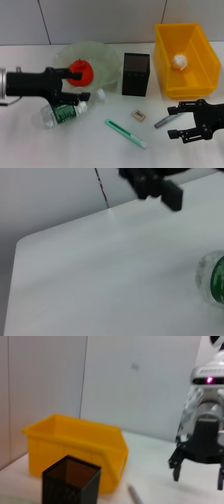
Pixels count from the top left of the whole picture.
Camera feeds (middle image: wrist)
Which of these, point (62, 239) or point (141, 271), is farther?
point (62, 239)

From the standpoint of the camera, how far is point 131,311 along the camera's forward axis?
52.6cm

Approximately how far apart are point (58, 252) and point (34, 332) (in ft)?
0.75

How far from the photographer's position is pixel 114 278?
614 millimetres

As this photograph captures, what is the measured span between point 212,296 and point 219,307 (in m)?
0.03

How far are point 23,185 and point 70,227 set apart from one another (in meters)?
0.12

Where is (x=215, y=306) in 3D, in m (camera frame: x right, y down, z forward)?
(0.118, 0.063, 0.481)

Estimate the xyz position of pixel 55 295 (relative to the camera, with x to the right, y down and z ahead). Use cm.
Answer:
(-7.9, 6.2, 62.2)

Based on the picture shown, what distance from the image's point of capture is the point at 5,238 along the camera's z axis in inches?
35.17

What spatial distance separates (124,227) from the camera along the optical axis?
2.534 feet

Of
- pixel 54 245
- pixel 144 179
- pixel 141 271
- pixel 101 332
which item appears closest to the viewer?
pixel 144 179

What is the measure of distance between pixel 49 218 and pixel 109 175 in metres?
0.15

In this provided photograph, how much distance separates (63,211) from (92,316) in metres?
0.39

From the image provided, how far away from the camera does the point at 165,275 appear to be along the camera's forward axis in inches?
22.79

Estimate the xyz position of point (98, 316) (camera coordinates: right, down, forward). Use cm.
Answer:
(-1.6, 8.0, 54.1)

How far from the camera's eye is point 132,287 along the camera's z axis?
0.58m

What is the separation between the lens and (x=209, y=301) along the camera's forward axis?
493 millimetres

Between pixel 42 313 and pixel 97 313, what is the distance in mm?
86

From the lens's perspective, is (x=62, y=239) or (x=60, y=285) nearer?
(x=60, y=285)

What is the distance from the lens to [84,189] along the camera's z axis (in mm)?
881

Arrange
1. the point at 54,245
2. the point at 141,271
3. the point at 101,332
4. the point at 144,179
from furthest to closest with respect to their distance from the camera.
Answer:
the point at 54,245, the point at 141,271, the point at 101,332, the point at 144,179

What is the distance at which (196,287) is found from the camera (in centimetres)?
52.9
